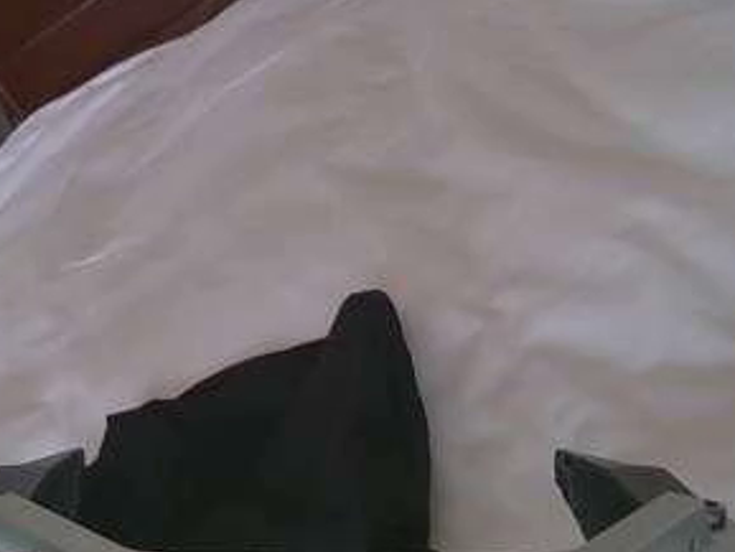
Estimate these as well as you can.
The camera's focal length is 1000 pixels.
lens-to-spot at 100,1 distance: 288.8 cm.
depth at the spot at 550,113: 54.9 cm.
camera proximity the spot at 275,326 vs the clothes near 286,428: The clothes near 286,428.
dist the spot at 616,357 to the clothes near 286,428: 14.1 cm.
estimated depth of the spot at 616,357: 37.4 cm.
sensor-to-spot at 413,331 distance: 45.8 cm.
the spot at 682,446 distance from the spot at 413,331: 15.8 cm.
